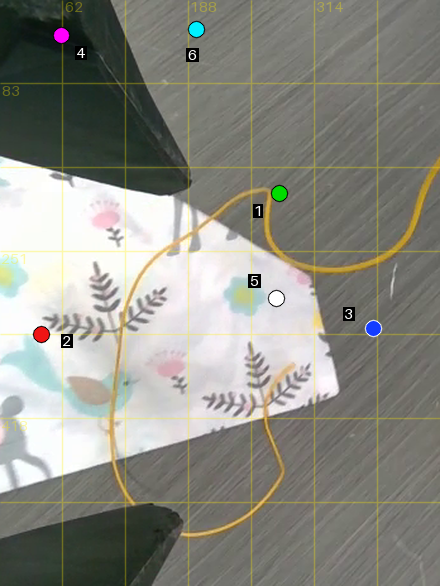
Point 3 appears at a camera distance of 38.2cm.
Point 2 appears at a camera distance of 33.6cm.
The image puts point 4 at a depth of 8.5cm.
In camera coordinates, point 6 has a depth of 38.0cm.
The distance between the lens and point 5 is 36.6cm.
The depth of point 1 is 37.9cm.
